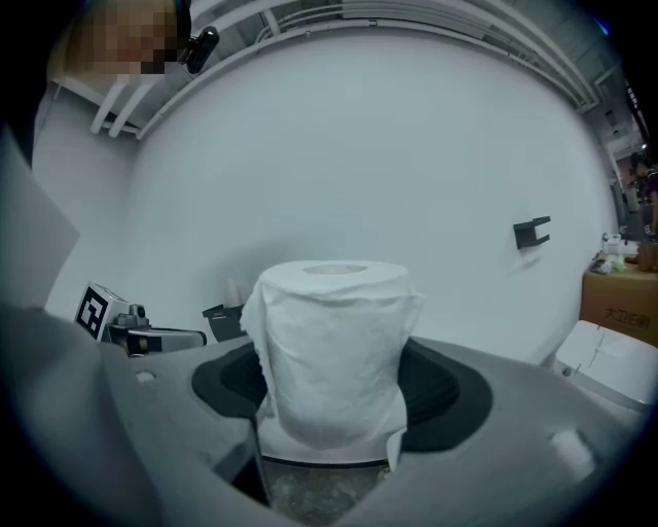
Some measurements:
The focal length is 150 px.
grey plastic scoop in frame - No.
the spot at (x=298, y=349) to the roll located at (x=331, y=339) dist - 0.6 in.
measured depth of the spot at (x=409, y=248) - 17.1 in.
